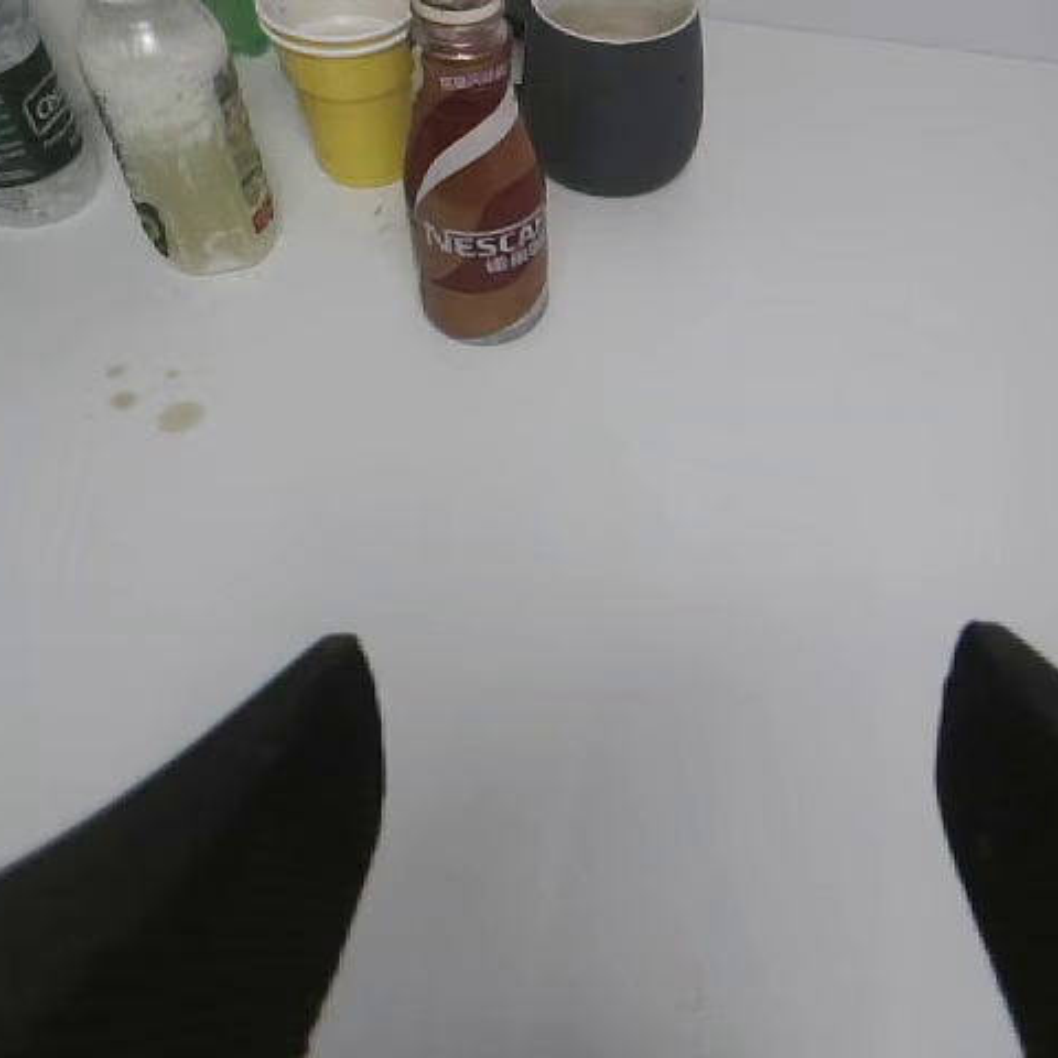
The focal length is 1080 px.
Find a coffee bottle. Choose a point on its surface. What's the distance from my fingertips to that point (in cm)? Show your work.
Where the fingertips would meet: at (669, 715), depth ~ 12.1 cm
Coffee bottle: at (477, 186), depth ~ 40.7 cm
Forward = object depth - fingertip depth = 40.7 - 12.1 = 28.6 cm
Right of the fingertips ~ -7.5 cm
Down from the fingertips ~ -13.9 cm
Total distance = sqrt(forward**2 + right**2 + down**2) = sqrt(28.6**2 + (-7.5)**2 + (-13.9)**2) = 32.7 cm
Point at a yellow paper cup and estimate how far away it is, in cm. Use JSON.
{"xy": [353, 93], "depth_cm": 48.3}
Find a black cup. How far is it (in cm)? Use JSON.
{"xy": [613, 71], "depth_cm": 48.0}
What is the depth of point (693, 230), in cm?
52.5
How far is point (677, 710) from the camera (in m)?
0.372
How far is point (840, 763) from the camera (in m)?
0.364
